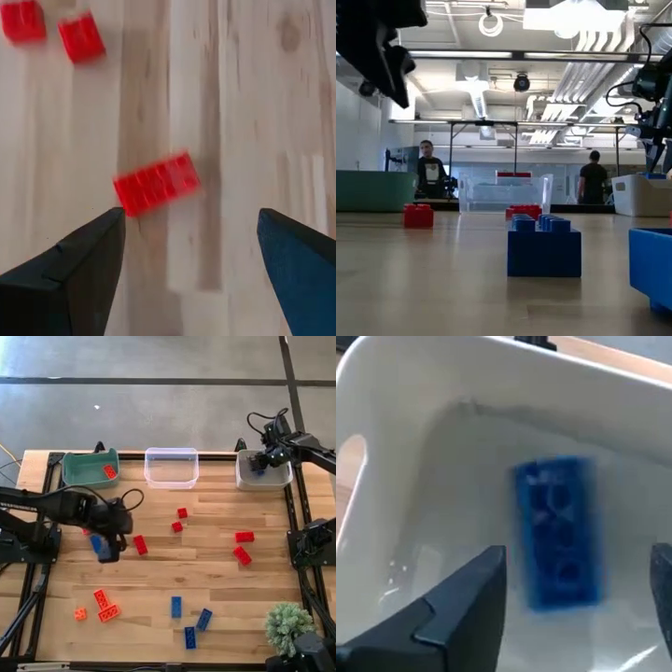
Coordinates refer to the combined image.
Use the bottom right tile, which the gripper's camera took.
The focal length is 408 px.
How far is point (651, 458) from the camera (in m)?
0.20
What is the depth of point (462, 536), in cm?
20.5
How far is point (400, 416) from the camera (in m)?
0.17
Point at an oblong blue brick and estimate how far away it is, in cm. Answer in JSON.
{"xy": [557, 530], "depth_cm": 19.5}
